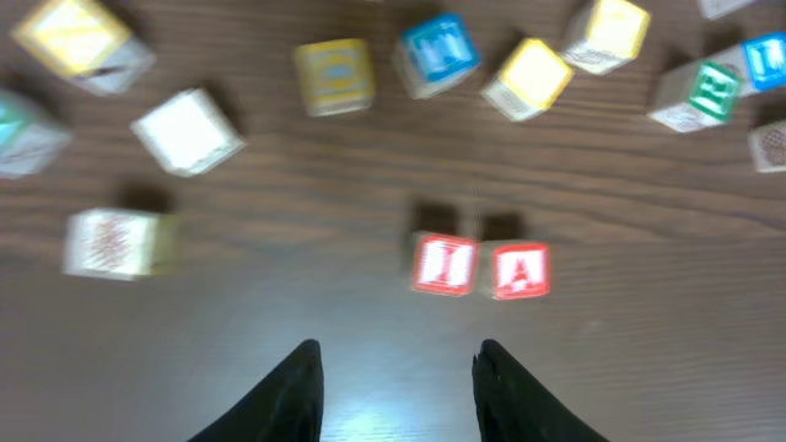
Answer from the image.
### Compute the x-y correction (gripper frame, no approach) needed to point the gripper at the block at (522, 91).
70 millimetres right / 40 millimetres up

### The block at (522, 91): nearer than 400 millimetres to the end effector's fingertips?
Yep

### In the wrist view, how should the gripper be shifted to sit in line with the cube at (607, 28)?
120 millimetres right / 72 millimetres up

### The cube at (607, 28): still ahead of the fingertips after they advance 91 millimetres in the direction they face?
Yep

